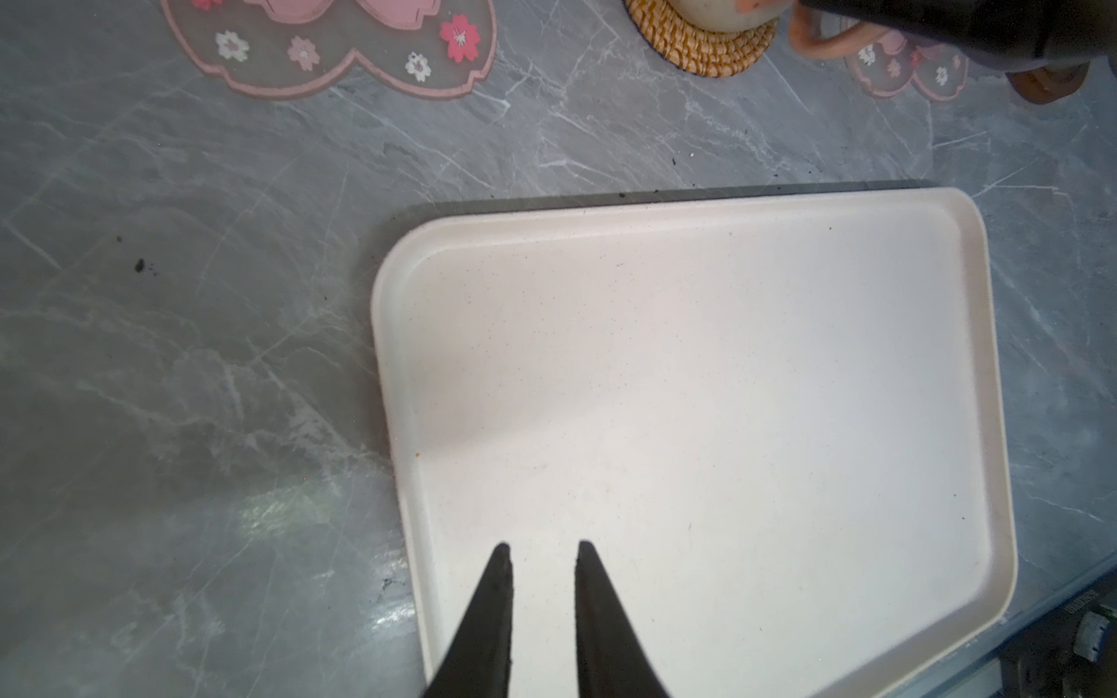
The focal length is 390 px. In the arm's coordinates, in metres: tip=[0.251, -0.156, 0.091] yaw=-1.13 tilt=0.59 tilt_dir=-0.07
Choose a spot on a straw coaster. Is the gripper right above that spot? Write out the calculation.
Straw coaster: at (701, 51)
Where the gripper would land: (484, 476)
Error right in the picture ≈ 0.111 m
Error up in the picture ≈ 0.194 m
Picture right, in the arm's axes = (cos(yaw), sin(yaw)) = (cos(-1.13), sin(-1.13)) = (0.427, -0.904)
Picture up, in the arm's axes = (-sin(yaw), cos(yaw)) = (0.904, 0.427)
Move = error right · picture right + error up · picture up = 0.111 · (0.427, -0.904) + 0.194 · (0.904, 0.427) = (0.223, -0.018) m
New position = tip + move = (0.251, -0.156) + (0.223, -0.018) = (0.474, -0.174) m
Distance to move = √(0.223² + (-0.018)²) = 0.224 m
Lined up (within 0.02 m)? 0.224 ≥ 0.02, so no
